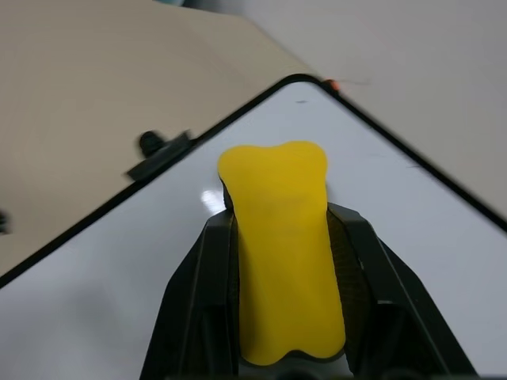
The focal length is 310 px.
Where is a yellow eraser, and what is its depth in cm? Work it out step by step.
Location: (275, 184)
Opposite edges: (270, 147), (294, 350)
Span in pixels = √((294 − 270)² + (350 − 147)²) = 204 px
Actual span ≈ 6.6 cm
Distance = focal length × actual span / span in pixels = 310 × 6.6 / 204 = 10.0 cm
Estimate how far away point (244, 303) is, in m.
0.086
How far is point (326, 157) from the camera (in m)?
0.115
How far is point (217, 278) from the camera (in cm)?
6.7
